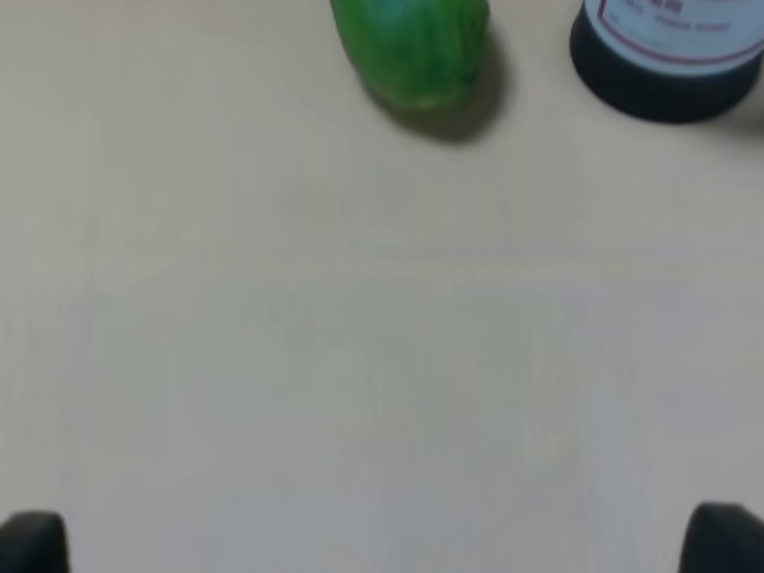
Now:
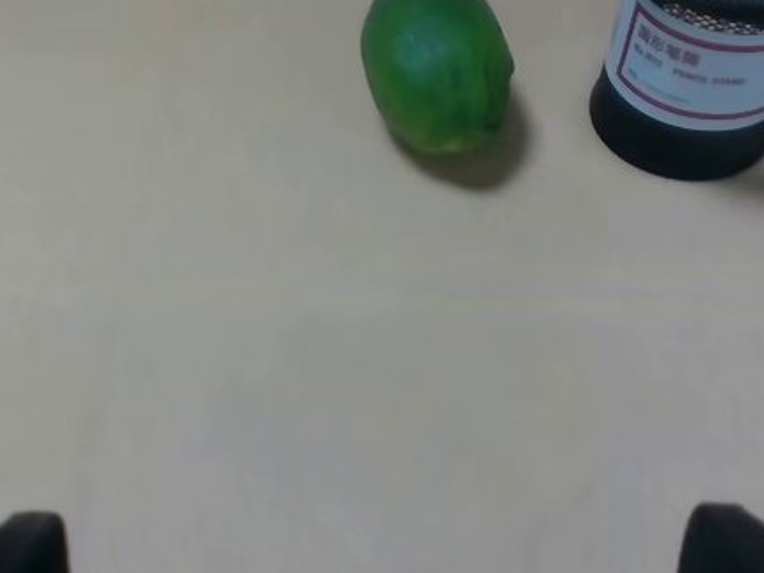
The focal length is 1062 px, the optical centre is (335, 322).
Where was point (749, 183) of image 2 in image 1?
[734, 123]
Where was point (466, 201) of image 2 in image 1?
[444, 153]
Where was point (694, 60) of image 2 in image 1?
[677, 7]
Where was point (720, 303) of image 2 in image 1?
[706, 254]
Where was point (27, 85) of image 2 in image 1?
out of view
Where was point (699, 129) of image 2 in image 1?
[683, 73]
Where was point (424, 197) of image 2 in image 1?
[400, 152]
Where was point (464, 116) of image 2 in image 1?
[439, 74]
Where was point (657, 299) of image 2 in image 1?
[642, 253]
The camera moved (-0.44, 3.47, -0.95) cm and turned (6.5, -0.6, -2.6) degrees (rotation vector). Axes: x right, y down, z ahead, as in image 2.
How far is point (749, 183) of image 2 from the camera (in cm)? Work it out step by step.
Same point in image 1: (734, 123)
Lens distortion: small
Corrected for the turn = (734, 123) rotated by (-6.5, 0.6, 2.6) degrees = (747, 263)
Shift in y = 263 - 183 = 80 px
Pixels from centre = 263 - 322 = -59 px
Depth = (focal length * move down - pixels from centre * move ahead) / shift = (1062 * 3.47 - (-59) * (-0.95)) / 80 = (3685.14 - 56.05) / 80 = 3629.09 / 80 = 45.4 cm
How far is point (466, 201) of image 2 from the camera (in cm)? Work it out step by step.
Same point in image 1: (444, 153)
Lens distortion: small
Corrected for the turn = (444, 153) rotated by (-6.5, 0.6, 2.6) degrees = (459, 280)
Shift in y = 280 - 201 = 79 px
Pixels from centre = 280 - 322 = -42 px
Depth = (focal length * move down - pixels from centre * move ahead) / shift = (1062 * 3.47 - (-42) * (-0.95)) / 79 = (3685.14 - 39.9) / 79 = 3645.24 / 79 = 46.1 cm
